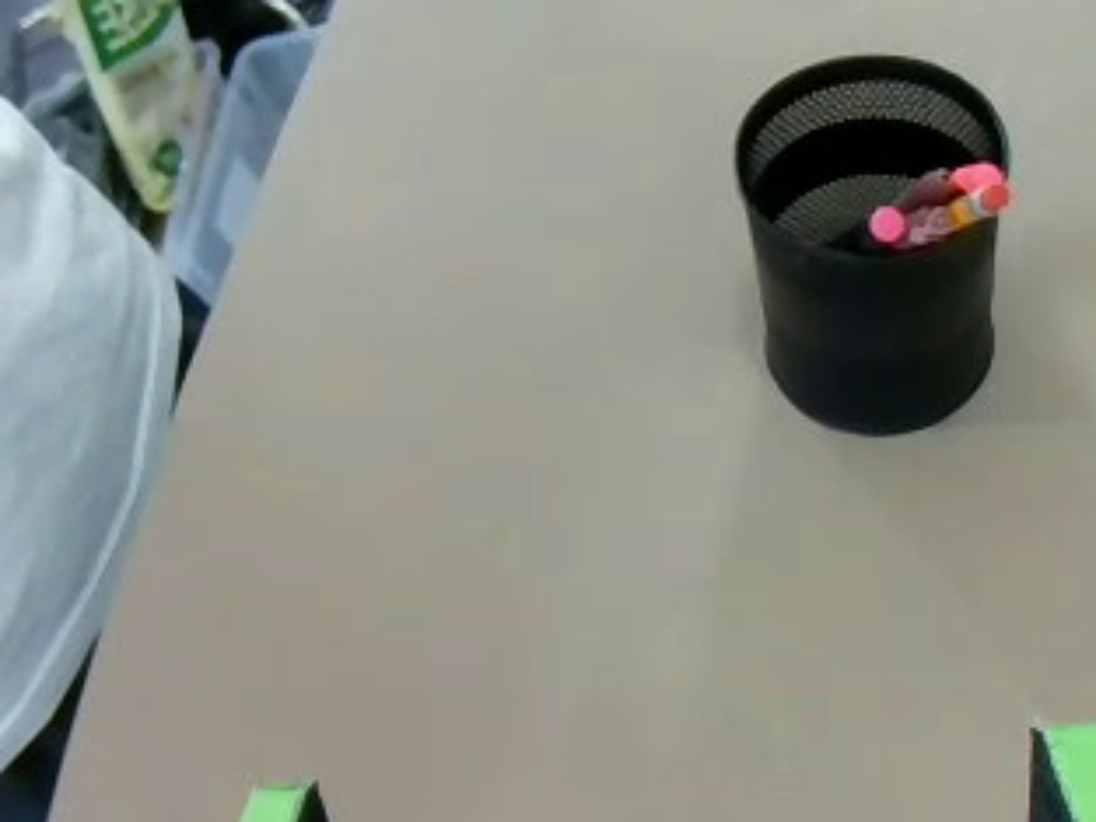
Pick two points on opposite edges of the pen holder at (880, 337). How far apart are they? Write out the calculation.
Actual size ≈ 12.5 cm
Edge pixels: (871, 57), (871, 431)
Apparent size = 431 - 57 = 374 px
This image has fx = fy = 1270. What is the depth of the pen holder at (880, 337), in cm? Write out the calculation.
Distance = focal length × actual size / apparent size = 1270 × 12.5 / 374 = 42.4 cm
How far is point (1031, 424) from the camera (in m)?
0.42
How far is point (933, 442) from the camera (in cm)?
42.9
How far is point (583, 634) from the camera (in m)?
0.42
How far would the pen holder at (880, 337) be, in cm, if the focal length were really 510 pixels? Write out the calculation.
Distance = focal length × actual size / apparent size = 510 × 12.5 / 374 = 17.0 cm
